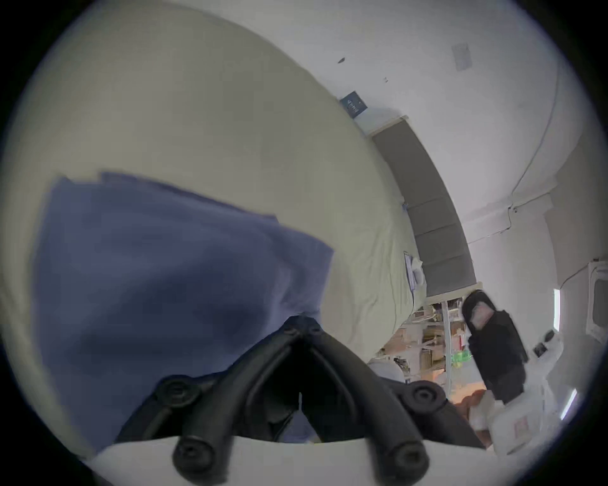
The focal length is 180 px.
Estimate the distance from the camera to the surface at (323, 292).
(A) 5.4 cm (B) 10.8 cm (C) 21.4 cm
C
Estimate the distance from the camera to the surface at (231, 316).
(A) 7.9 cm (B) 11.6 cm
B
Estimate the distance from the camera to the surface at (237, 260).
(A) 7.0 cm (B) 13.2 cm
B
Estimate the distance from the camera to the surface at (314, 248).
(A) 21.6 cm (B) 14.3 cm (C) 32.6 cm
A
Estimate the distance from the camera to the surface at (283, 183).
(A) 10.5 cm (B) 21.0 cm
B
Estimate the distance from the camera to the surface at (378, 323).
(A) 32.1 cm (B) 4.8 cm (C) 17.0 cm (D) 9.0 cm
A
